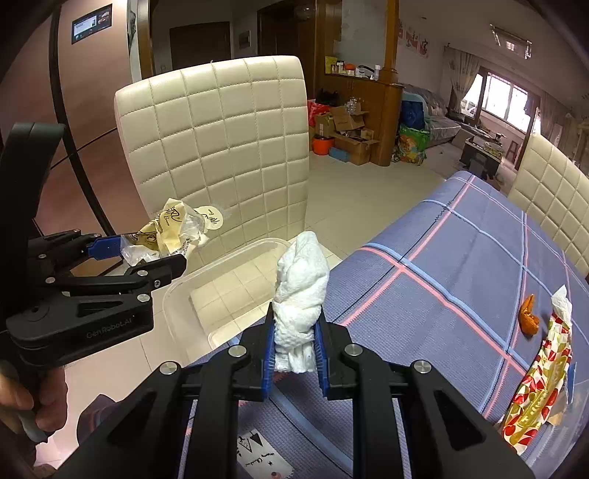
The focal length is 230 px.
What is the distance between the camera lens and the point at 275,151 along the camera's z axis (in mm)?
468

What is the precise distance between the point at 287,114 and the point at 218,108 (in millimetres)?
154

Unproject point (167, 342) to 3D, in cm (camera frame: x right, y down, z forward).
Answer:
(-59.1, 42.5, 87.8)

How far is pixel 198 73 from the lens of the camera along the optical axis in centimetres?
29.4

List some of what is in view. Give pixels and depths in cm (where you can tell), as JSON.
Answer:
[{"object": "blue plaid cloth", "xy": [441, 258], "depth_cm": 22.0}, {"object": "orange scrap", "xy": [528, 317]}, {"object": "bin", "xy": [173, 294], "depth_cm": 36.4}, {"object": "cream quilted chair", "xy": [221, 140], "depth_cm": 38.8}, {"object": "white tissue", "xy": [561, 306]}]

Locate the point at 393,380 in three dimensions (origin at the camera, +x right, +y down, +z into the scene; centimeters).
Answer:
(3.5, 4.6, 6.5)

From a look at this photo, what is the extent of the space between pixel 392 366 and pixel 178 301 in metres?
0.400

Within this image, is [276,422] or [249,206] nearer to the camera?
[276,422]

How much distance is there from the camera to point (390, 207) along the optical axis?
1.600 meters

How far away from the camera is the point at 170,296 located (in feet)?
1.169

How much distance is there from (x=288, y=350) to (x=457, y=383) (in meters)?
0.151

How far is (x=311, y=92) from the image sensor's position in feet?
6.905

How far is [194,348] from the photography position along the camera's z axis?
38.6 centimetres

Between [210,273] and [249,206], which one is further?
[249,206]

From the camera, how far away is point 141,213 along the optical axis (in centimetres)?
115.0

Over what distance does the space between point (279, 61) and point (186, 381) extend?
529mm

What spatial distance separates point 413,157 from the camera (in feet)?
7.081

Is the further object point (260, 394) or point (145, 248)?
point (145, 248)
